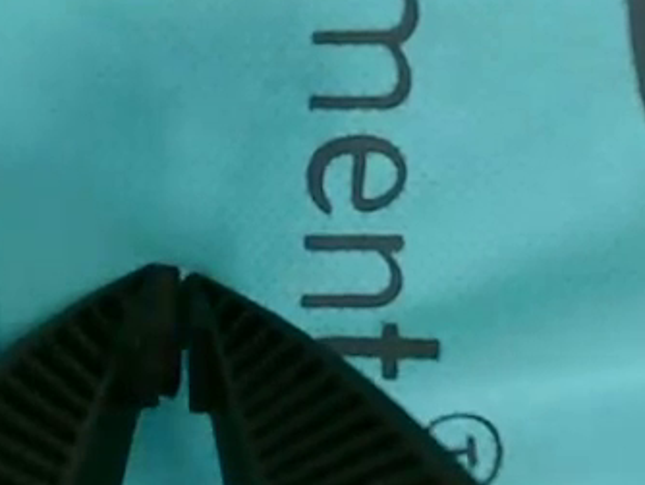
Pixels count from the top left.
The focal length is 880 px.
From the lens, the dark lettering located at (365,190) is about 13 centimeters away.
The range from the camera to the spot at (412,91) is 12 centimeters.
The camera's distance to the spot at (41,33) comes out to 11 centimeters.
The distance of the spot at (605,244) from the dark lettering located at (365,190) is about 4 centimeters.
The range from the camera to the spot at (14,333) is 12 centimeters.
